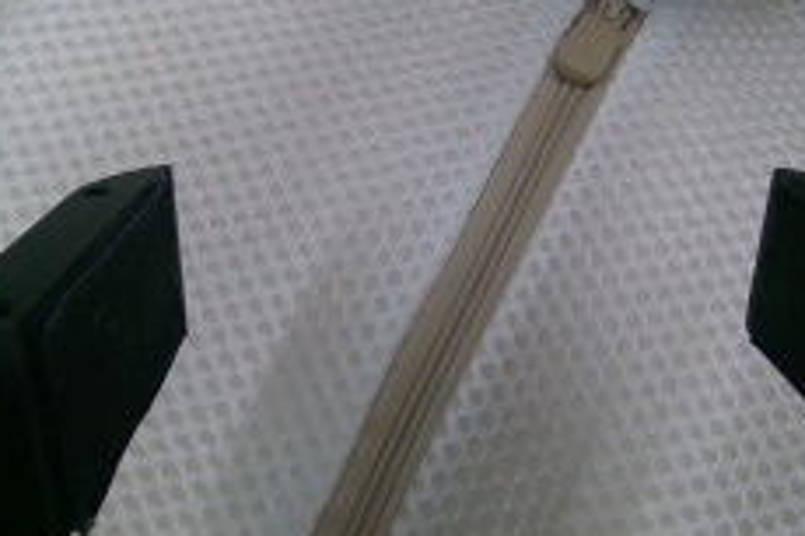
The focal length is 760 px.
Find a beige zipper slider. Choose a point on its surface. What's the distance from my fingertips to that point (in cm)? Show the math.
Where the fingertips would meet: at (485, 254), depth: about 11.2 cm
Beige zipper slider: at (603, 26), depth: about 16.3 cm
Forward = object depth - fingertip depth = 16.3 - 11.2 = 5.1 cm
Right of the fingertips: about 3.0 cm
Down from the fingertips: about -4.6 cm
Distance = sqrt(forward^2 + right^2 + down^2) = sqrt(5.1^2 + 3.0^2 + (-4.6)^2) = 7.5 cm
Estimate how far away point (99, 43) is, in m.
0.155
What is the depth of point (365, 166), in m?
0.149
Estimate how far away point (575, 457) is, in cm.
13.4
